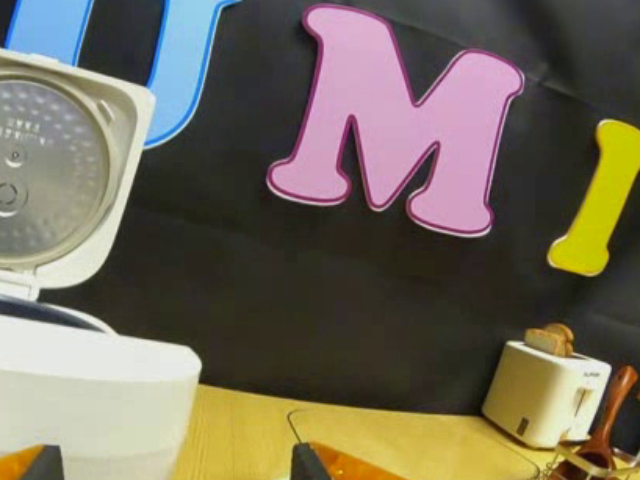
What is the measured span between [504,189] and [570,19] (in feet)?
1.203

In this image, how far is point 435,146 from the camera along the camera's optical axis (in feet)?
2.330

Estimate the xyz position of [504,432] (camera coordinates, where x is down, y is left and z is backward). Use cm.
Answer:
(39.3, -36.4, -82.8)

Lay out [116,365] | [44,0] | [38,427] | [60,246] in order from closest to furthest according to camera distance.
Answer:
[38,427]
[116,365]
[60,246]
[44,0]

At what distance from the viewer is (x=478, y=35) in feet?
2.275

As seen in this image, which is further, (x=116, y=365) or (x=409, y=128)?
(x=409, y=128)

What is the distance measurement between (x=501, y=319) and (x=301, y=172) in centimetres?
45.3

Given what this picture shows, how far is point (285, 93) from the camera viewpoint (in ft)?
2.143

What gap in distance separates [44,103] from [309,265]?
1.442 feet

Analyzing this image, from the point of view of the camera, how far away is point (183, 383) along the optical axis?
0.238 metres

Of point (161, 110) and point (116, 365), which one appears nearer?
point (116, 365)

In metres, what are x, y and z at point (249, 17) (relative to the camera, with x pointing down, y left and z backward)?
(-0.345, 0.080, -0.620)

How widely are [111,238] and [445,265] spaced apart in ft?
1.649

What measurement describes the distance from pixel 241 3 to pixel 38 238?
44.7 centimetres

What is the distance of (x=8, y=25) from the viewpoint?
1.813 feet

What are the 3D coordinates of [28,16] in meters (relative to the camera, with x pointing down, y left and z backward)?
(-0.361, 0.384, -0.544)

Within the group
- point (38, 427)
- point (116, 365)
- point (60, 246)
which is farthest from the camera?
point (60, 246)

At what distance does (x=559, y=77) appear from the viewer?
72.6 centimetres

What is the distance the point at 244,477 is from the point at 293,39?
62.2 centimetres

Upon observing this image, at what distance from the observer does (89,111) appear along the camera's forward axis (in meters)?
0.435

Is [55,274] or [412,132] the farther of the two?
[412,132]

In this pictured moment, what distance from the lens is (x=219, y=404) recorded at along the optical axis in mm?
673

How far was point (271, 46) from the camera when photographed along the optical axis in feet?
2.084
